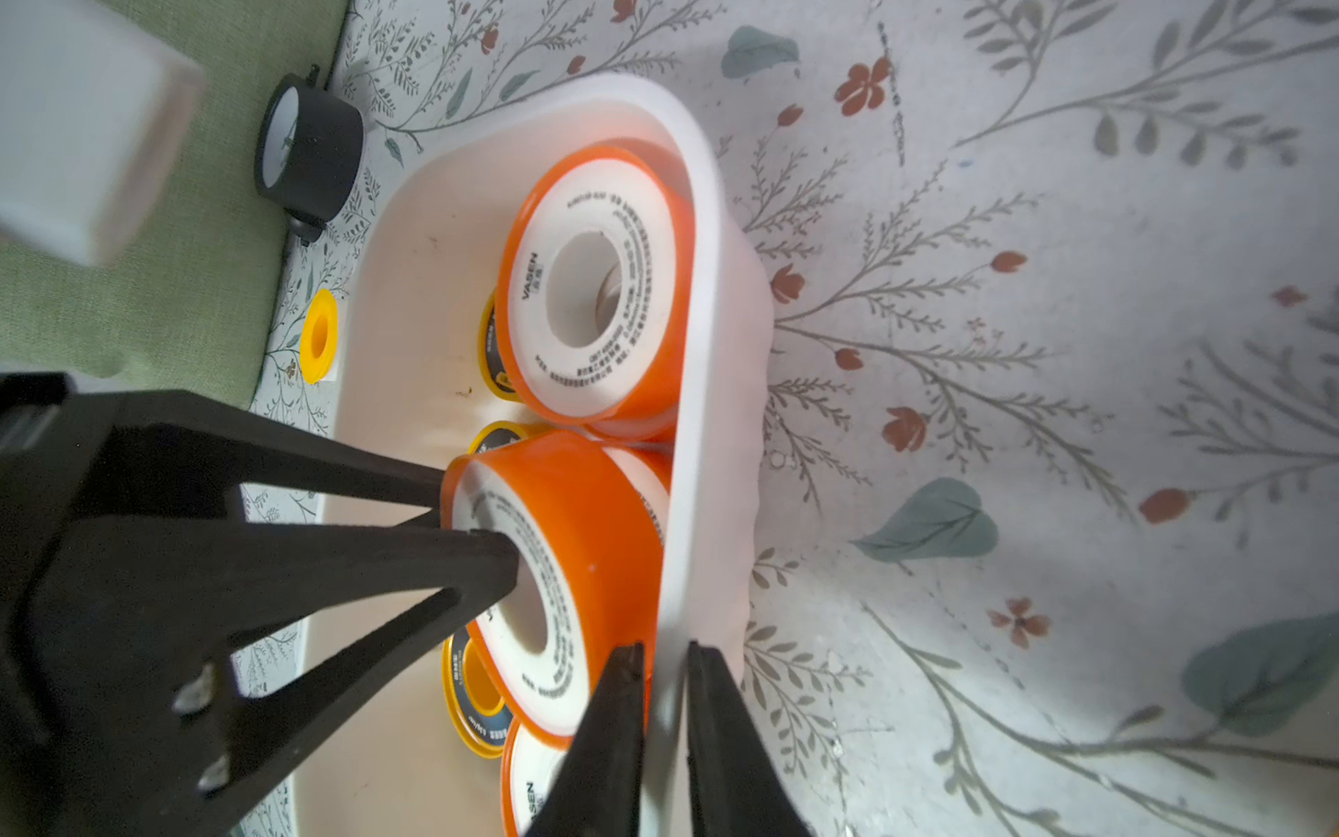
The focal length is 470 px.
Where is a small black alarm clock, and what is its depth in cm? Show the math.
Pixel: (309, 146)
Endpoints: (261, 195), (354, 107)
Apparent span = √((354 − 261)² + (195 − 107)²) = 128 px
Real span ≈ 9.2 cm
Depth = focal length × real span / apparent span = 470 × 9.2 / 128 = 33.8 cm
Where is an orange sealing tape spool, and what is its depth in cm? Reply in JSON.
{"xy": [602, 224], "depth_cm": 13.0}
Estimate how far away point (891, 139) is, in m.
0.14
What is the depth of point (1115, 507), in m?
0.11
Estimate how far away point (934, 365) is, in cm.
12.9
